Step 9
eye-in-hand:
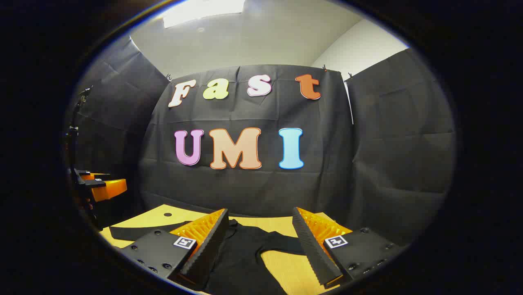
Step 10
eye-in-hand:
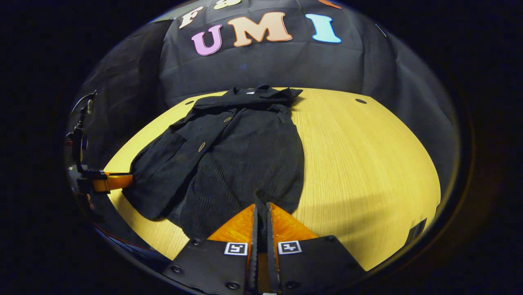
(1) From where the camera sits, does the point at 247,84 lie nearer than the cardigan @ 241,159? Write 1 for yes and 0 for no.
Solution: 0
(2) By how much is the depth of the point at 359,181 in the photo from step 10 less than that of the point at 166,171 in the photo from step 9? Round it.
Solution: 75 cm.
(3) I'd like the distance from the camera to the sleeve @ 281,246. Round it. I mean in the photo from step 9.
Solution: 43 cm.
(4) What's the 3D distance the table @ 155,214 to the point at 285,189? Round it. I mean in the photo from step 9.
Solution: 84 cm.
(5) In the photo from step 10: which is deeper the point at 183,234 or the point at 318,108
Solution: The point at 318,108.
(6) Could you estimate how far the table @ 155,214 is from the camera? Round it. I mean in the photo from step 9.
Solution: 55 cm.
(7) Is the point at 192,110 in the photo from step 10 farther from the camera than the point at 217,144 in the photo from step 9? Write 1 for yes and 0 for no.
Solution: 0
